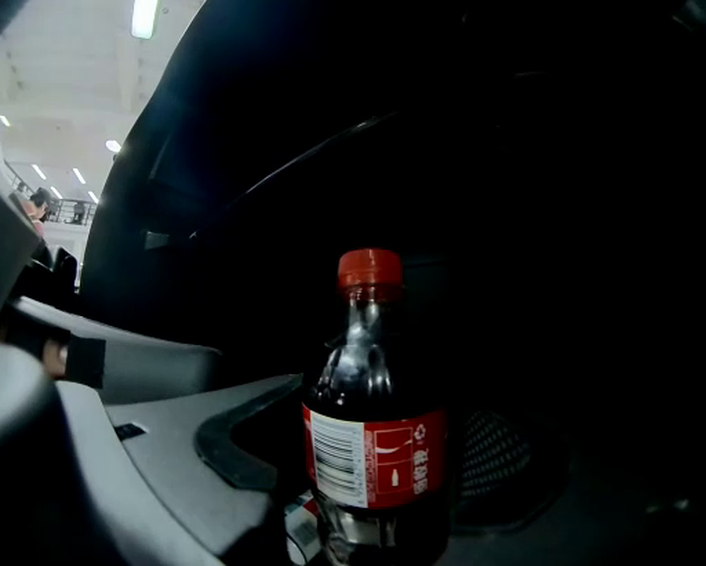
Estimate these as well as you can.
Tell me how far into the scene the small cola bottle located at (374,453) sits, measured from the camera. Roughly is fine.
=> The depth is 6 cm.
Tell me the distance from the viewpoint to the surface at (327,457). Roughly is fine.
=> It's about 7 cm away.
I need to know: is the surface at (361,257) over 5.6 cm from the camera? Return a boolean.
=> True
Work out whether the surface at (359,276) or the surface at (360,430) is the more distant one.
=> The surface at (359,276) is the more distant one.
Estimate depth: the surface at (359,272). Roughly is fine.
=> I'd estimate 9 cm.
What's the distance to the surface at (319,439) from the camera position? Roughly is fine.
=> Roughly 7 cm.
